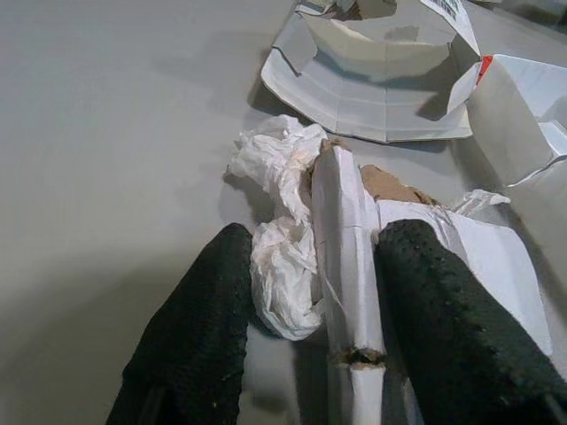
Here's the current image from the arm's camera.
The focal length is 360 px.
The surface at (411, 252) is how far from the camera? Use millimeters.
79 millimeters or so.
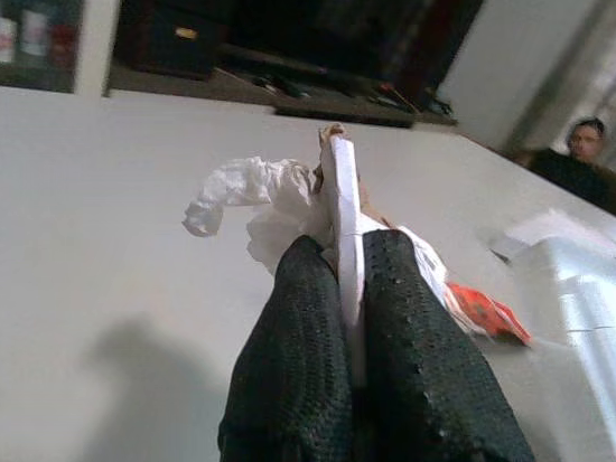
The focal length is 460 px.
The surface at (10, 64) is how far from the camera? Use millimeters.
857 millimeters or so.
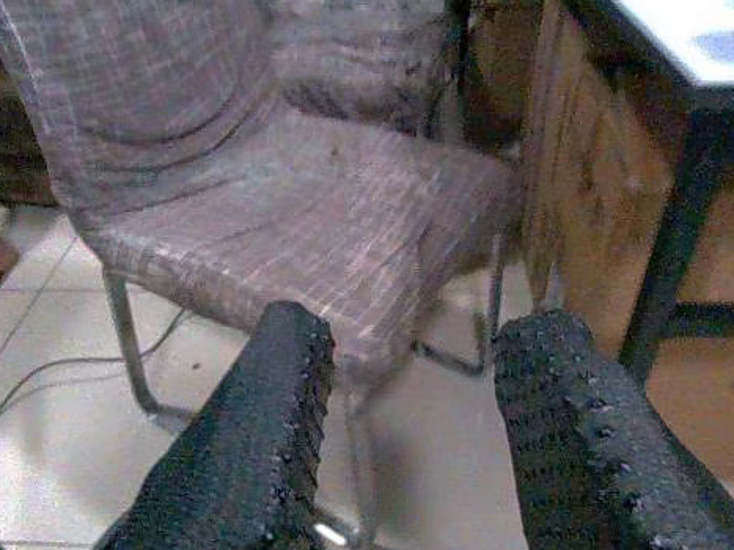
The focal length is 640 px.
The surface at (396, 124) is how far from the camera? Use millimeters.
1043 millimeters or so.
